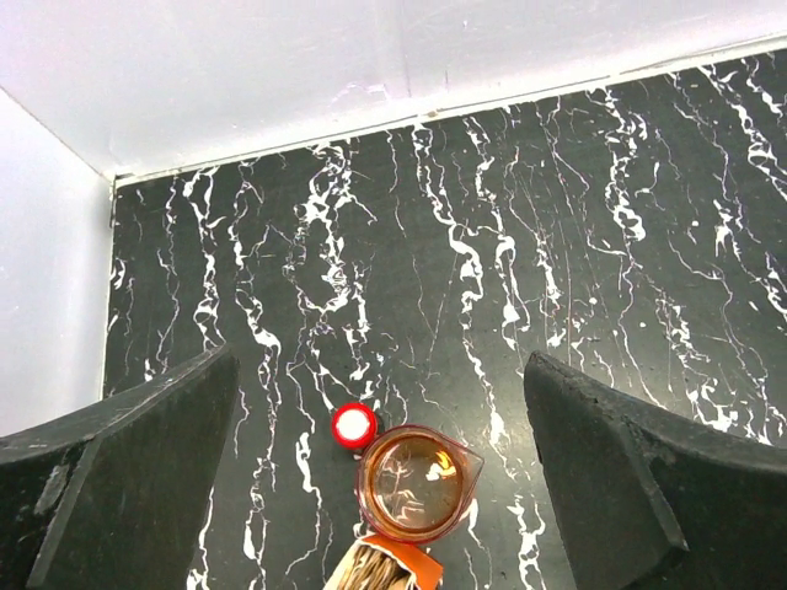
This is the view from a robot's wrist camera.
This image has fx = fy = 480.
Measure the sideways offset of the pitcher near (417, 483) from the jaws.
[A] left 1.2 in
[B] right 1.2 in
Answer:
[B]
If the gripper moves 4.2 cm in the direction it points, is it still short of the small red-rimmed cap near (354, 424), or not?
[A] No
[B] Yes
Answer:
[B]
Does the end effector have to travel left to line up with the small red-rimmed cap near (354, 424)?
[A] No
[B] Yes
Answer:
[B]
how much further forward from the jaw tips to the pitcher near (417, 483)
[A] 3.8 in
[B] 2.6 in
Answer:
[B]
